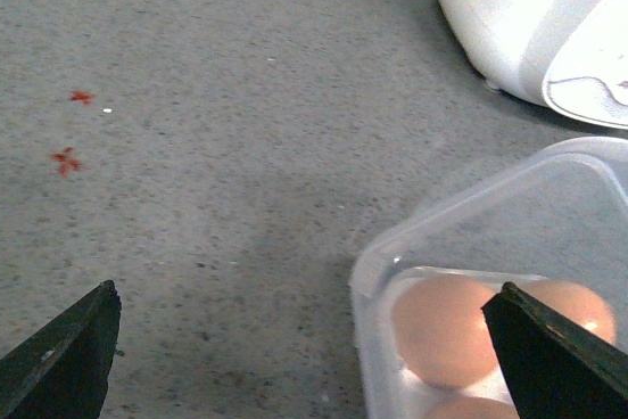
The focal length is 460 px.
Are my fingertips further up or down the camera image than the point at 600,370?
The fingertips are further up in the camera image.
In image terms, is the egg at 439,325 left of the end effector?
Nope.
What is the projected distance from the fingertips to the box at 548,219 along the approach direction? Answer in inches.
Approx. 6.6 inches.
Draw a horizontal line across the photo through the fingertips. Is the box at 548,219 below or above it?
The box at 548,219 appears above the fingertips in the photo.
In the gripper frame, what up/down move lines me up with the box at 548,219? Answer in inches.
Move the gripper 3.3 inches down.
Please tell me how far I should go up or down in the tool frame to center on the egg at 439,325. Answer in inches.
I'd say 1.8 inches down.
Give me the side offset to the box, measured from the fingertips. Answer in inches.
I'd say 6.9 inches right.
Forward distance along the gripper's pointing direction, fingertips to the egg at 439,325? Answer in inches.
1.4 inches or so.
